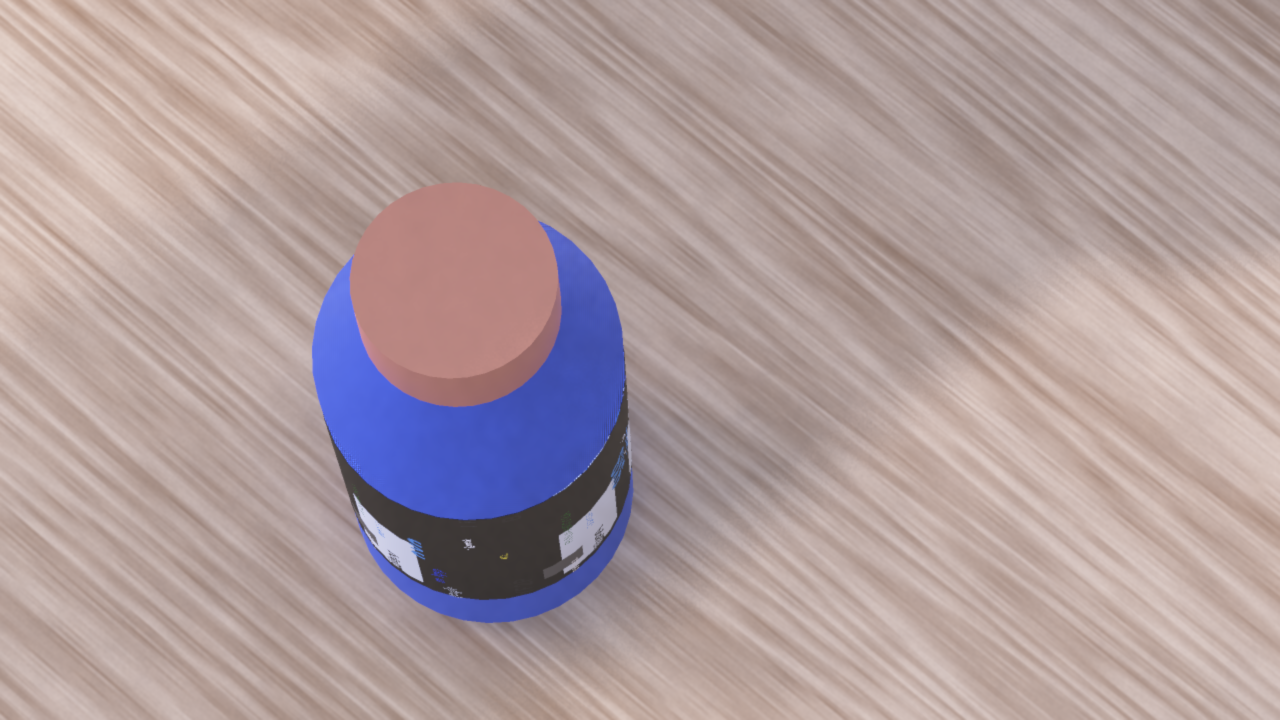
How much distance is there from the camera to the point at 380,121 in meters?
0.657

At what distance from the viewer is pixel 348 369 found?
556 millimetres

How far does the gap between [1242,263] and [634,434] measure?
4.30 inches

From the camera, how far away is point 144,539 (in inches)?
24.93

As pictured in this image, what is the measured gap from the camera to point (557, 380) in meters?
0.552

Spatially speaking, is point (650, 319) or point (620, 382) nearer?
point (620, 382)

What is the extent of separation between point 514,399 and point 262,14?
0.143 m

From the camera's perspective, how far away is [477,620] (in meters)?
0.626

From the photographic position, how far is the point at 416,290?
53.7 cm

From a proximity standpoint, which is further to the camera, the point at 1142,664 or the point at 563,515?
the point at 1142,664

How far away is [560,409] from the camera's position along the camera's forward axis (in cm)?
55.5

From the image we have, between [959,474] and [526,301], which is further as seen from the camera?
[959,474]

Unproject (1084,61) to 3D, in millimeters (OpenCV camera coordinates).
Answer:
(78, -52, 658)

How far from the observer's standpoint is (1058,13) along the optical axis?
2.169 feet

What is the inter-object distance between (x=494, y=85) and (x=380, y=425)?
4.73 inches

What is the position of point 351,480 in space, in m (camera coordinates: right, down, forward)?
(-0.045, 0.019, 0.584)

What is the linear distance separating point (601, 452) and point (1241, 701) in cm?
12.3
